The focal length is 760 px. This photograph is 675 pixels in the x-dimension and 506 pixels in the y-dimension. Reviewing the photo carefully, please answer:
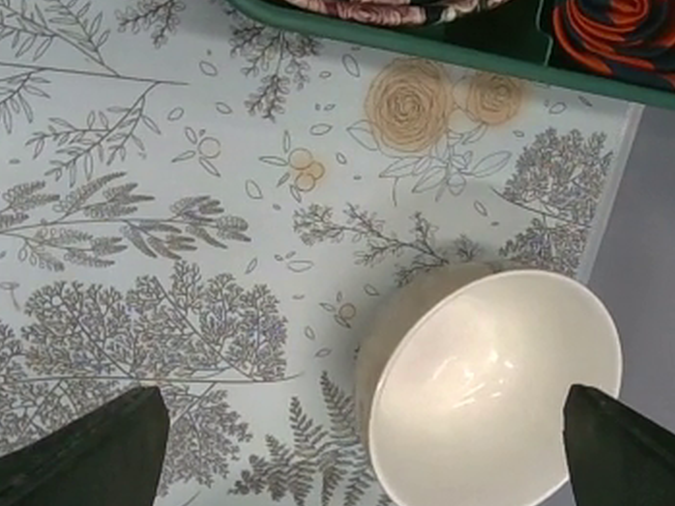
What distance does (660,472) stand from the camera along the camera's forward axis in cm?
9.5

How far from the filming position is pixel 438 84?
322 mm

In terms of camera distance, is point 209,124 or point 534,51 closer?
point 534,51

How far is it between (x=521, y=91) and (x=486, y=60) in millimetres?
110

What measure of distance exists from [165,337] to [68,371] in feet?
0.130

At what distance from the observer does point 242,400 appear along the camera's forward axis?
33.4 cm

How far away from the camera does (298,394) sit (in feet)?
1.123

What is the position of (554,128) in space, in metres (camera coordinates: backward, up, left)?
(-0.347, 0.057, -0.099)

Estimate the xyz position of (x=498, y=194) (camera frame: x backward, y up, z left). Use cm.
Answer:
(-34.7, 2.7, -7.3)

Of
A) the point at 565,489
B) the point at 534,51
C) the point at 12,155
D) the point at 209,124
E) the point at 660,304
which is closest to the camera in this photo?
the point at 534,51

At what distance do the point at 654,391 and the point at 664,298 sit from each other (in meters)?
0.047

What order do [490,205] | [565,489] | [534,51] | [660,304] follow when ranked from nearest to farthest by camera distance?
[534,51] < [490,205] < [660,304] < [565,489]

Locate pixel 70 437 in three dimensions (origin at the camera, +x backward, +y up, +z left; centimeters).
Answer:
(-11.1, -2.7, 3.9)

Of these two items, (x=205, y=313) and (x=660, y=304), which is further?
(x=660, y=304)

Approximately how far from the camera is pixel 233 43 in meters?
0.289

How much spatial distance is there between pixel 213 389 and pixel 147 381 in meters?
0.028

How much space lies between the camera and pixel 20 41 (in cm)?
26.5

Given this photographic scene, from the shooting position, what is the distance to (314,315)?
334 mm

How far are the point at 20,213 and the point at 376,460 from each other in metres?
0.161

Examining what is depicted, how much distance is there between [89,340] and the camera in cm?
30.3

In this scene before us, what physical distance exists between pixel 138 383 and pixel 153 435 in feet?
0.600

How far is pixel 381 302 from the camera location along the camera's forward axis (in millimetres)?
343
